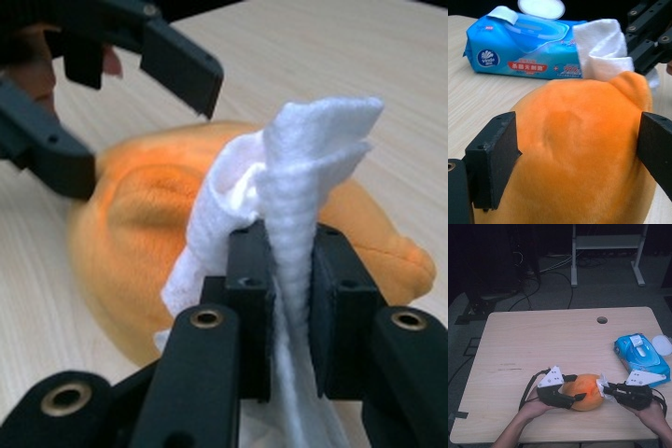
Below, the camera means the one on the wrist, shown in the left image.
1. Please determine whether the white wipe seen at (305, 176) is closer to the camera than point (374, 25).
yes
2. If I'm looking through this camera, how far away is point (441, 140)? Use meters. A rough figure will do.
around 0.30 m
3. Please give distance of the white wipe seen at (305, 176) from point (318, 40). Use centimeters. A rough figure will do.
around 44 cm
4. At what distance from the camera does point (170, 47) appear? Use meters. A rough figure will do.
around 0.17 m
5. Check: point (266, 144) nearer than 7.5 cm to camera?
no
